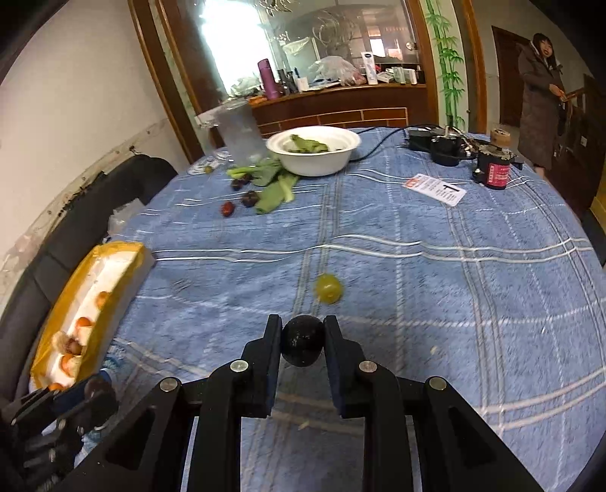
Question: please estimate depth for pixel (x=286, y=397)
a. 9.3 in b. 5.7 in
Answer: b.

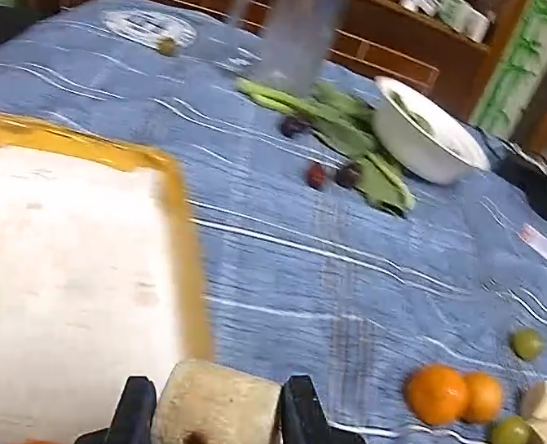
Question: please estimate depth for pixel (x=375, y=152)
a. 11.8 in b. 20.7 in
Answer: b.

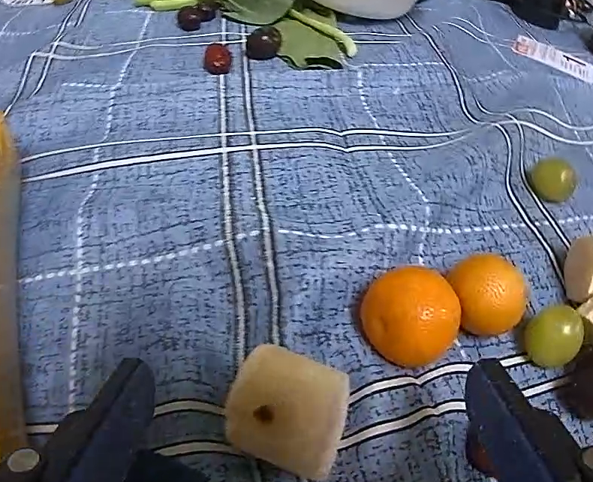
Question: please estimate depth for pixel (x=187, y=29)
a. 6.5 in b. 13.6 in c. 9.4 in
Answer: b.

